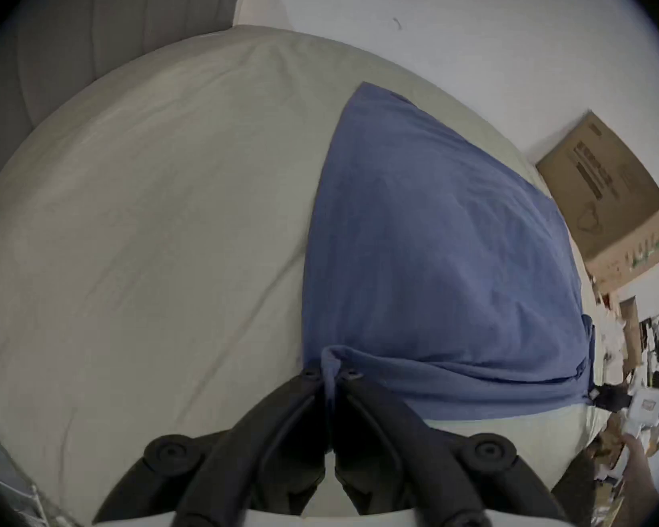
How much is the distance from the spot at (239, 370) to the spot at (208, 117)?
[A] 8.3 inches
[B] 14.2 inches
A
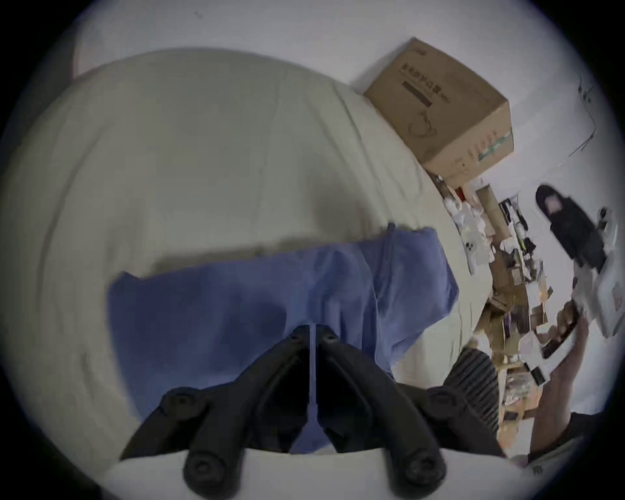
How much is the distance from the spot at (157, 282) to the spot at (227, 145)?
[A] 6.7 inches
[B] 12.5 inches
A
